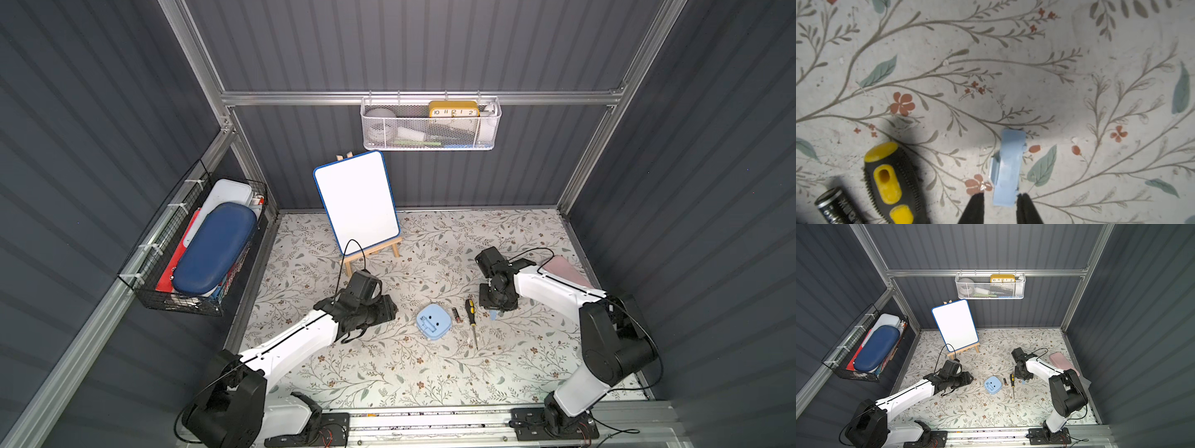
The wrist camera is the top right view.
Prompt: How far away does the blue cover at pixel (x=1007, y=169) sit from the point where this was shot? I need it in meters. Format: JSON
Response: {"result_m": 0.131}

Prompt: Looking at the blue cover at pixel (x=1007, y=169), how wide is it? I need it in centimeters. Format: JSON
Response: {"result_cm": 2.3}

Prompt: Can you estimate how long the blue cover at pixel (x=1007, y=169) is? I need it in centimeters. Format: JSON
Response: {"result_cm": 5.9}

